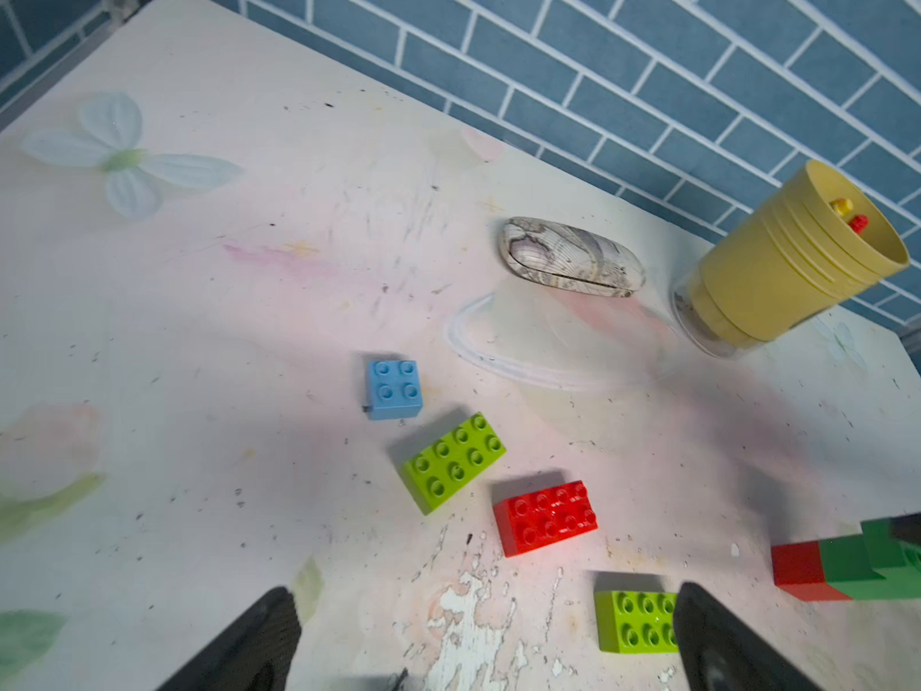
The lateral shift required before the jaws line up with the joined red-and-green stem at pixel x=863, y=565 is 27 centimeters right.
As far as I can tell, the joined red-and-green stem at pixel x=863, y=565 is 27 centimeters from the camera.
